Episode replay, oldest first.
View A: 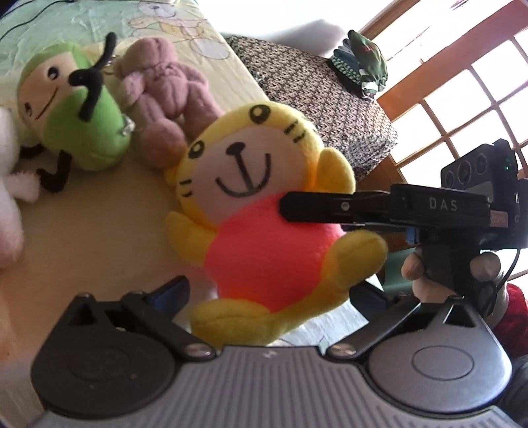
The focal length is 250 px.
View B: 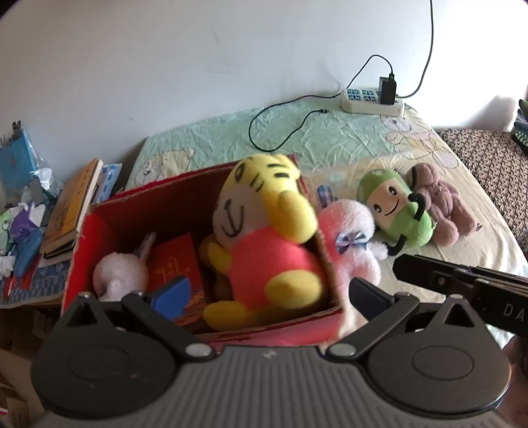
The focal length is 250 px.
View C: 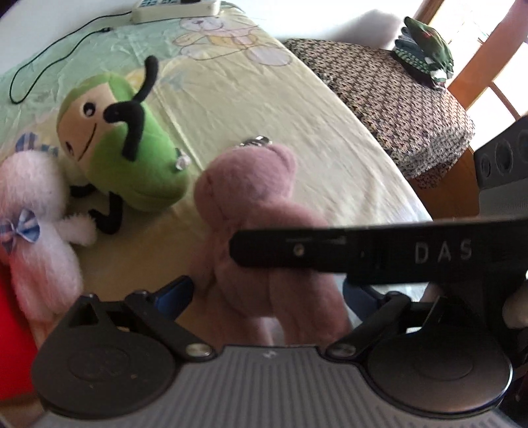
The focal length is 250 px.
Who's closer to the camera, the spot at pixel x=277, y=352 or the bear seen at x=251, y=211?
The spot at pixel x=277, y=352
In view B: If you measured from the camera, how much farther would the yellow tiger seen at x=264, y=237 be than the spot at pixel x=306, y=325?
About 4.2 cm
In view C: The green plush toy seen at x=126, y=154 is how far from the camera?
About 12.7 cm
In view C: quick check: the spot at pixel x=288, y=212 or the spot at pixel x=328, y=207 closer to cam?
The spot at pixel x=288, y=212
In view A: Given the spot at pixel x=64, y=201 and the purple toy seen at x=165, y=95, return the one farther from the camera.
The purple toy seen at x=165, y=95
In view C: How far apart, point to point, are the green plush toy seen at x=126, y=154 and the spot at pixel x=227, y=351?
About 12.6 cm
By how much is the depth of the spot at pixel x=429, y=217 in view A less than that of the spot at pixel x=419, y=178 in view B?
24.5 cm
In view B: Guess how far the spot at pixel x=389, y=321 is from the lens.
About 7.4 cm
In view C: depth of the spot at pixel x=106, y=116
About 11.4 cm
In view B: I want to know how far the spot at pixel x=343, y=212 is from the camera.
About 29.7 cm
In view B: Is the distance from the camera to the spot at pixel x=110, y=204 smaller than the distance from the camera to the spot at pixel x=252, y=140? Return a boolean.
True
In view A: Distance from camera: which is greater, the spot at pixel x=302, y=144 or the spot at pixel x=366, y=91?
The spot at pixel x=366, y=91
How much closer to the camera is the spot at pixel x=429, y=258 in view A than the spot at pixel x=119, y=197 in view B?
13.5 cm
